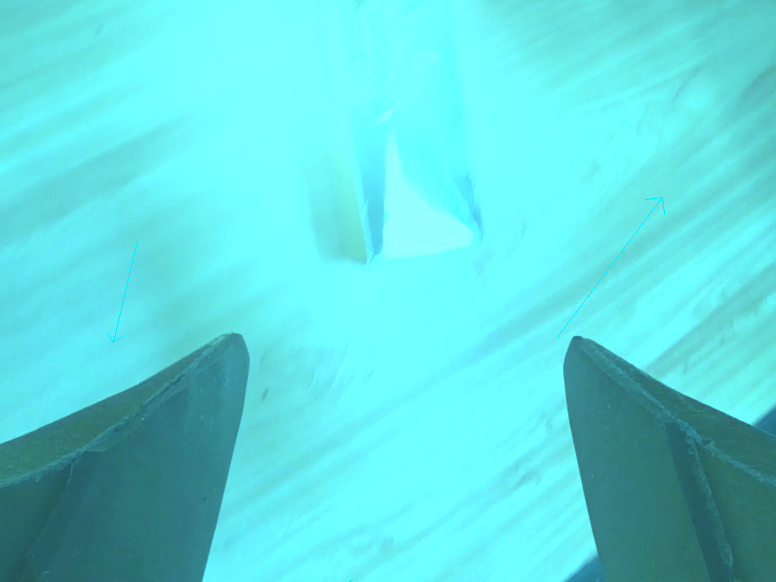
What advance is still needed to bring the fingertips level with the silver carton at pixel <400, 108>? 11.0 centimeters
